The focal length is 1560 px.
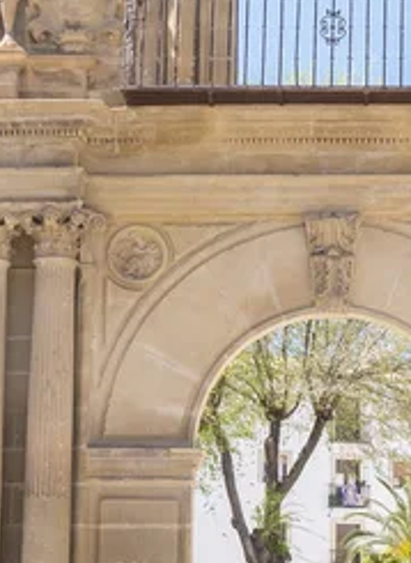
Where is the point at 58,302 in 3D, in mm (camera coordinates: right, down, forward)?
(-790, 111, 8512)

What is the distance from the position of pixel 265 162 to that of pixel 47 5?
1.54 metres

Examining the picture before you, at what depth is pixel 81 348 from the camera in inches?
340

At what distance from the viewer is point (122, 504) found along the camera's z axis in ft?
27.8

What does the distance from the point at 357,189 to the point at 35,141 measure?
1803 millimetres

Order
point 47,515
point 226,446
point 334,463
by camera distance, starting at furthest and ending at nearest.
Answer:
point 334,463 > point 226,446 > point 47,515

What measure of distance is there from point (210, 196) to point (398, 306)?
122cm

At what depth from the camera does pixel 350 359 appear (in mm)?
20544

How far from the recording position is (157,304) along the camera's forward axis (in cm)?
870

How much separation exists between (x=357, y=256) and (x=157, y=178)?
1193 millimetres

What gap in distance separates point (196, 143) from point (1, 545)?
2.44 meters

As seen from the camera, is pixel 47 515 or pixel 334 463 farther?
pixel 334 463

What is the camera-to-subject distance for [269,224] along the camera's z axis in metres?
8.76

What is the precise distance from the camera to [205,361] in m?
8.63

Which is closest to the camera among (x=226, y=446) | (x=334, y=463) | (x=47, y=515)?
(x=47, y=515)

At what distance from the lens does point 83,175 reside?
341 inches

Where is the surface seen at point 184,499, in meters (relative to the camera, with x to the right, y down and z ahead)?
(-0.11, 1.18, 8.49)

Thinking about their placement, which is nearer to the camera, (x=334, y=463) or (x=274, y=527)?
(x=274, y=527)

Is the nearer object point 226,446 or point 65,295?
point 65,295

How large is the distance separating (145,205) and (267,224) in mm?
688

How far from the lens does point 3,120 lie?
8.68 meters

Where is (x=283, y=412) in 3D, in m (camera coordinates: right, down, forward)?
(1.02, 1.70, 20.37)

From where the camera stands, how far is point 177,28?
9093 millimetres
